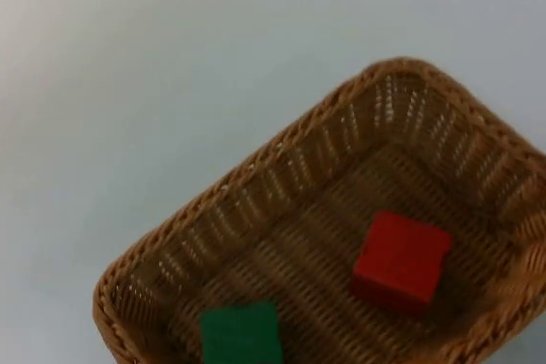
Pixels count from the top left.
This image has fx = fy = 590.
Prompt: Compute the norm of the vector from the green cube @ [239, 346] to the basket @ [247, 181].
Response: The distance is about 4.5 inches.

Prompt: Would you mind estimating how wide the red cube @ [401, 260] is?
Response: About 2.0 inches, judging by the image.

